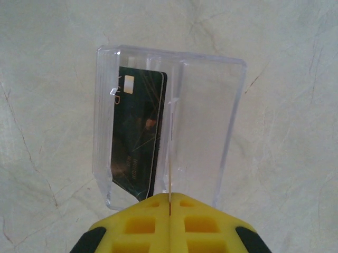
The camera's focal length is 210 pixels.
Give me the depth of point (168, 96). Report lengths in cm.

16.8

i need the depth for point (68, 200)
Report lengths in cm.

18.0

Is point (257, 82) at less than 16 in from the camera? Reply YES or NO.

YES.

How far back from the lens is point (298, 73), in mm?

177

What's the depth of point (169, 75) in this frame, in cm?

16.3

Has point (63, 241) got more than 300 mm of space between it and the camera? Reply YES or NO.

NO.

